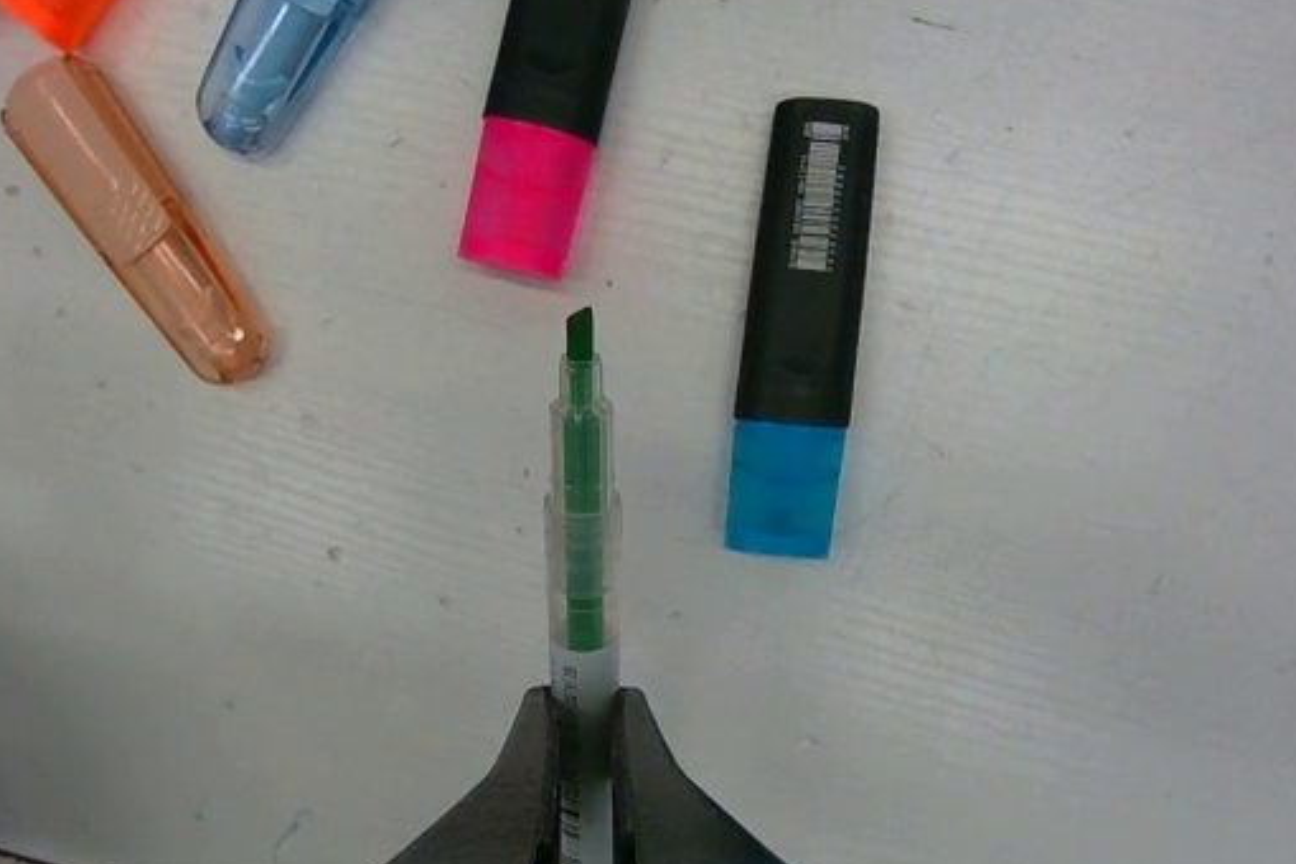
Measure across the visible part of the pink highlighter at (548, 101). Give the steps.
Physical size: about 2.6 cm
Edges: (492, 89), (603, 114)
Size in pixels = sqrt((603 - 492)^2 + (114 - 89)^2) = 114 px
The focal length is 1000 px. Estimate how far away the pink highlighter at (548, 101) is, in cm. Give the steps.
Distance from the camera = focal length * physical size / size in pixels = 1000 * 2.6 / 114 = 22.8 cm
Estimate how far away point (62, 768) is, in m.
0.287
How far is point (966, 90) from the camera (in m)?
0.229
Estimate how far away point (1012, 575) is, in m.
0.252
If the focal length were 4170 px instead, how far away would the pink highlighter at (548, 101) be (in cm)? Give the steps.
Distance from the camera = focal length * physical size / size in pixels = 4170 * 2.6 / 114 = 95.1 cm
